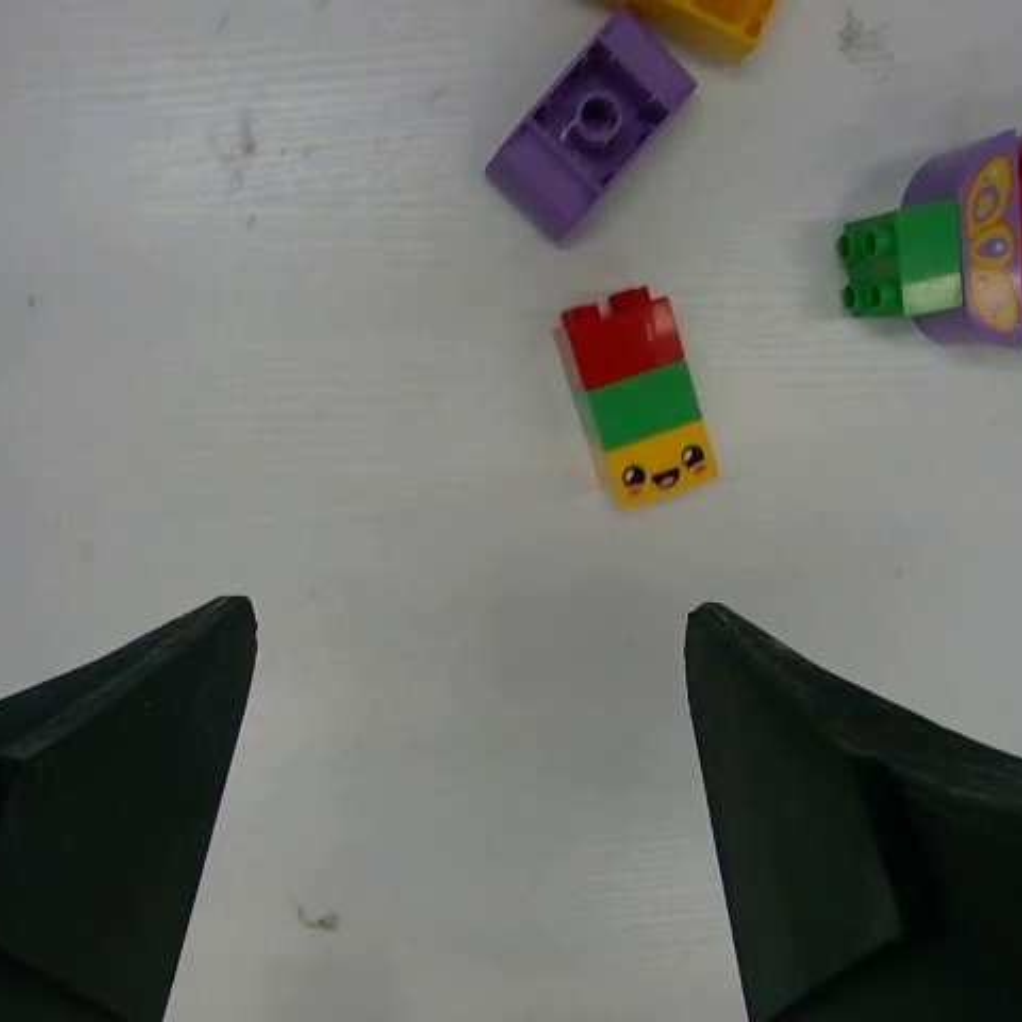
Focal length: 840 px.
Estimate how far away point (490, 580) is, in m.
0.29
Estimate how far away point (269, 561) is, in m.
0.28
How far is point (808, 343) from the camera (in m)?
0.28
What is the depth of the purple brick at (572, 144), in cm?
23.2
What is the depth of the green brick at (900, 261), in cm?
24.2
